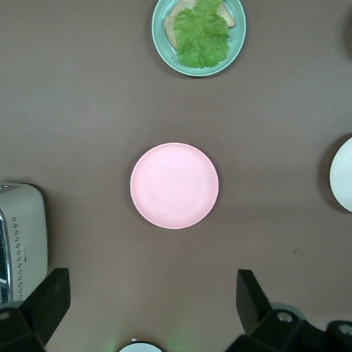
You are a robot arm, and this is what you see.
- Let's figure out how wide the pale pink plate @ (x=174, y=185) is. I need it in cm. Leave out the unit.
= 20.1
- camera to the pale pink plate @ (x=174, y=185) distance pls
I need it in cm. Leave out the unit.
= 65.8
